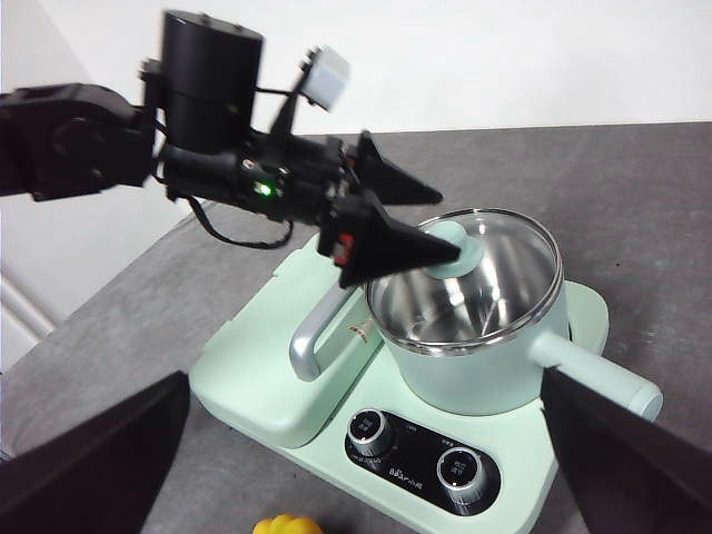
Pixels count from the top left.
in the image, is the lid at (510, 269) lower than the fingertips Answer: no
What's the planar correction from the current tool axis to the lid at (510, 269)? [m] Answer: 0.11 m to the right; 0.07 m down
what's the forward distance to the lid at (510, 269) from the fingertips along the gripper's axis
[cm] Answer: around 26 cm
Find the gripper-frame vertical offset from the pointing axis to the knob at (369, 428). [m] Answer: 0.20 m down
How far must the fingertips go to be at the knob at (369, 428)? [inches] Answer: around 12 in
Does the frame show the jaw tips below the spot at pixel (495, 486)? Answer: no
